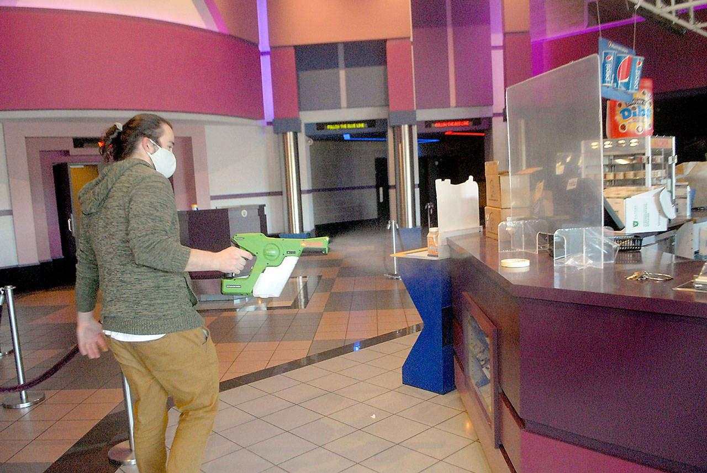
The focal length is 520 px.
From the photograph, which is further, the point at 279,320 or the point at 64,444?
the point at 279,320

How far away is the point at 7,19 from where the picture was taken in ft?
23.4

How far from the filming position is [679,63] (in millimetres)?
8812

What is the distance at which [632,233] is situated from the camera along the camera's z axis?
9.41 ft

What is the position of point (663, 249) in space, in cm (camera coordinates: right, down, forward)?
(261, 11, 434)

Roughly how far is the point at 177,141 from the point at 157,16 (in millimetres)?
2538

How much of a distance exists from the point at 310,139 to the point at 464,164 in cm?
644

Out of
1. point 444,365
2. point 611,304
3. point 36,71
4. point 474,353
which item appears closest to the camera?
point 611,304

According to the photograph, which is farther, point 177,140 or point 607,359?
point 177,140

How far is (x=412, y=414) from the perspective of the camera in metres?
3.21

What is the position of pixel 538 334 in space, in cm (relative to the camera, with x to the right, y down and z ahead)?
(66, 35, 185)

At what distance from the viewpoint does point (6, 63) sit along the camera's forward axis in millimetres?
7164

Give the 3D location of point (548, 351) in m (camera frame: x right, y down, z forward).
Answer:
(0.69, 0.41, 1.82)

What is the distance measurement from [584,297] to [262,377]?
2.85 metres

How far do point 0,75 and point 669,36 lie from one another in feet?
34.4

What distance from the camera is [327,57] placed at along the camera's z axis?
10.9 meters

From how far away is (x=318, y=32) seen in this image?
10148 millimetres

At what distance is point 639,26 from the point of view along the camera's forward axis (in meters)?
9.26

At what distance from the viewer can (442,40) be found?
10695mm

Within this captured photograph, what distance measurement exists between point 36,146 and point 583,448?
9.34m

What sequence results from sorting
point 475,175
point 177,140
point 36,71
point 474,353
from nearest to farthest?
point 474,353 → point 36,71 → point 177,140 → point 475,175

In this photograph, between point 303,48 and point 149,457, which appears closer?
point 149,457

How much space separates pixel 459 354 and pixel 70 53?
278 inches
